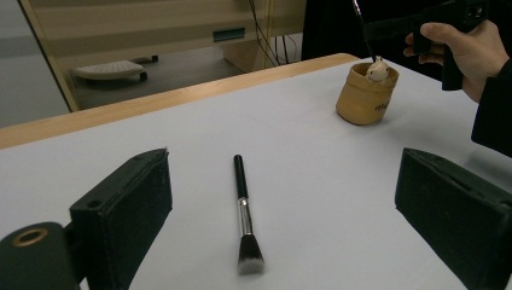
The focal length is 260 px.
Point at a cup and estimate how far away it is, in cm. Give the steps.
Location: (365, 94)
Endpoints: (344, 85), (389, 102)
Span in the image = sqrt((389 - 344)**2 + (102 - 85)**2) = 48 px
Actual span ~ 7.4 cm
Distance from the camera = focal length * actual span / span in the image = 260 * 7.4 / 48 = 40.1 cm
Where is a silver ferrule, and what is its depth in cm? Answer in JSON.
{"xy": [245, 222], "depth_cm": 25.8}
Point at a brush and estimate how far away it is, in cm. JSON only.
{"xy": [251, 262], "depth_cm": 22.2}
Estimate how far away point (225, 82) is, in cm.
56.0
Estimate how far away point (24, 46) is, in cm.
106.8
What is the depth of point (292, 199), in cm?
29.5
